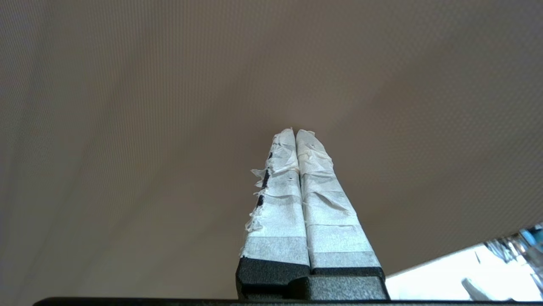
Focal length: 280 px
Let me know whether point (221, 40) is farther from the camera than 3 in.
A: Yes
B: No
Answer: A
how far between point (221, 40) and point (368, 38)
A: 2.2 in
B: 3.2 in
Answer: B
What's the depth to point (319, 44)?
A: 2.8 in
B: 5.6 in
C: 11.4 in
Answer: B
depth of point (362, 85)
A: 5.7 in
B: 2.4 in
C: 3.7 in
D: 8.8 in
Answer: A
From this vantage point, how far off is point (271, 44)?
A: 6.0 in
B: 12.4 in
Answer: A
